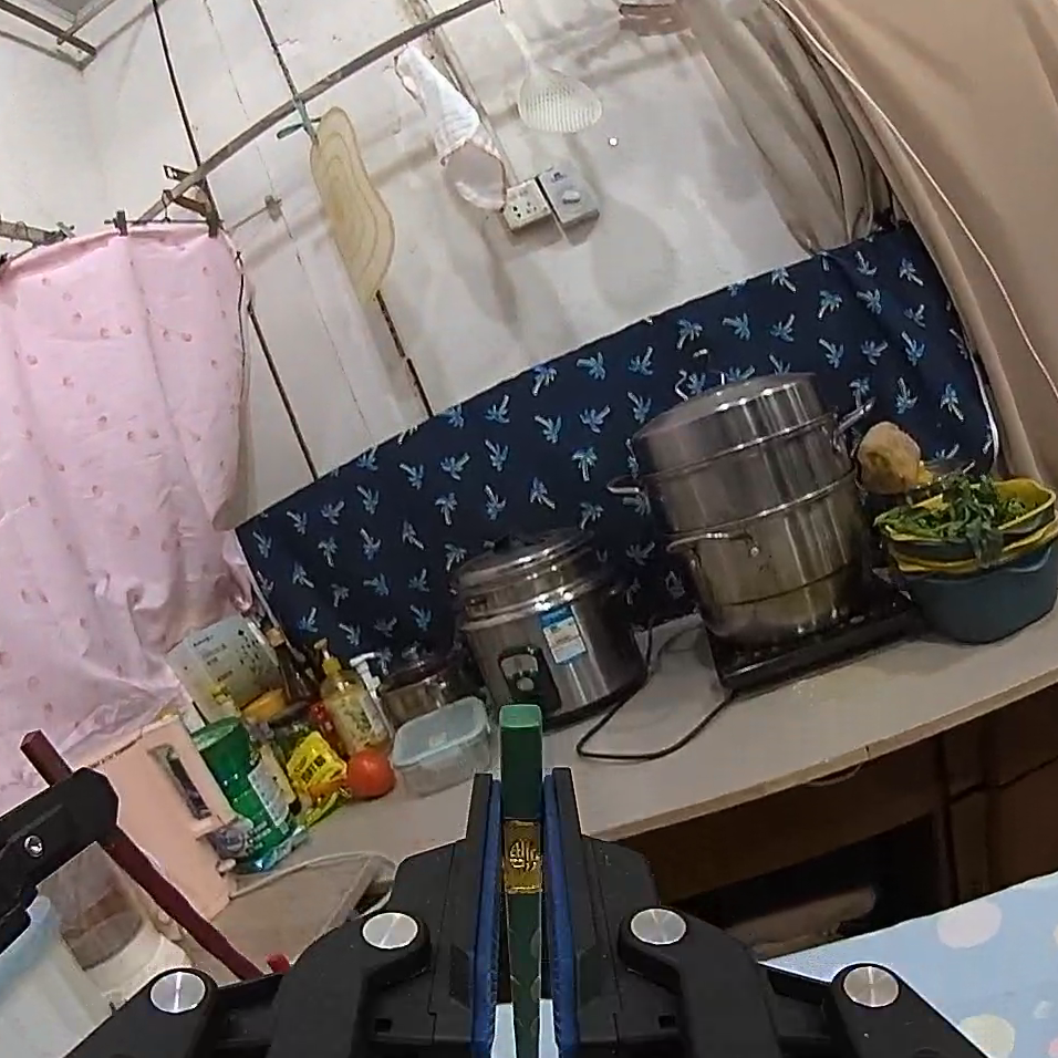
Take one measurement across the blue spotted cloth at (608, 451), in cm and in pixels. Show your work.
Physical size ≈ 51.7 cm
Endpoints: (567, 354), (678, 613)
Apparent size = √((678 − 567)² + (613 − 354)²) = 282 px
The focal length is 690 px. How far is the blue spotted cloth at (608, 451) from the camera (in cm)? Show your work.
Distance from the camera = focal length × physical size ÷ apparent size = 690 × 51.7 ÷ 282 = 126.5 cm
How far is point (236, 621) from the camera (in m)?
1.316
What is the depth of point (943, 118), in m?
0.728
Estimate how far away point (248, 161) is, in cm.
119.8
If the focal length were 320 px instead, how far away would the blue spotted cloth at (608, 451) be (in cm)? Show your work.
Distance from the camera = focal length × physical size ÷ apparent size = 320 × 51.7 ÷ 282 = 58.7 cm
